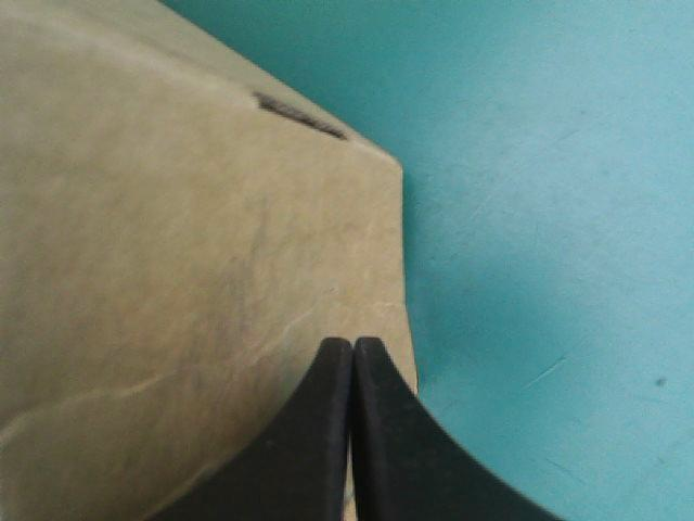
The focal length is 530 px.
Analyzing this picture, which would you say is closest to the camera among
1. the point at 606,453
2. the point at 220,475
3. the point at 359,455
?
the point at 220,475

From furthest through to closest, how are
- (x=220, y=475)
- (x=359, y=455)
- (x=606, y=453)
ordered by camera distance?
(x=606, y=453) > (x=359, y=455) > (x=220, y=475)

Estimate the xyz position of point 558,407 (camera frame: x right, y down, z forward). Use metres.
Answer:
(0.092, 0.074, 0.233)

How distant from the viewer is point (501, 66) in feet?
0.81

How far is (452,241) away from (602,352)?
78 millimetres

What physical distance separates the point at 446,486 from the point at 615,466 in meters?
0.20

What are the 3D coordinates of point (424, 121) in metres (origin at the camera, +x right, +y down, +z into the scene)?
(0.037, -0.054, 0.254)

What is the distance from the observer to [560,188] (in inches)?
9.32

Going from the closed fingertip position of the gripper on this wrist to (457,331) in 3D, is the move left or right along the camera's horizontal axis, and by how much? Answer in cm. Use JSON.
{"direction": "right", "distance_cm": 5.0}

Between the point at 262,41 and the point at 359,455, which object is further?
the point at 262,41

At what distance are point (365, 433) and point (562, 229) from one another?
18.0 cm

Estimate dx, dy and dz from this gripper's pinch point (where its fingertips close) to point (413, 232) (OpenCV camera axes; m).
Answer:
(0.031, -0.033, 0.131)

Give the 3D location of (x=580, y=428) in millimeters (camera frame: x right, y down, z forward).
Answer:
(100, 82, 230)

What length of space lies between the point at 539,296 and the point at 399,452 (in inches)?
7.06

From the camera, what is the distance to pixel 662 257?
0.23 meters

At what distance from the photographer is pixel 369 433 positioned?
82 mm

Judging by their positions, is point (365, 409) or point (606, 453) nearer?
point (365, 409)

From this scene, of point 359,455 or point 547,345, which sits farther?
point 547,345

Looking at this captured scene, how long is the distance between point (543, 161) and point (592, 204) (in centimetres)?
2.8

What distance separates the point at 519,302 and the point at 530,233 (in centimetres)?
3.1

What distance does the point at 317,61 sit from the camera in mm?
270

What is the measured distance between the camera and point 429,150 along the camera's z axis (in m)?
0.25

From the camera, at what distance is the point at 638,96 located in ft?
0.76

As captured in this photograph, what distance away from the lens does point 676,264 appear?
22.3 cm

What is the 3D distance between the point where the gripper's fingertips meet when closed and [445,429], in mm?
142

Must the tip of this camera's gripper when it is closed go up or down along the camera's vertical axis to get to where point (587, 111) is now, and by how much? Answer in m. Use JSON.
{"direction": "up", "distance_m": 0.086}

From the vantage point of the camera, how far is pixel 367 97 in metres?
0.26
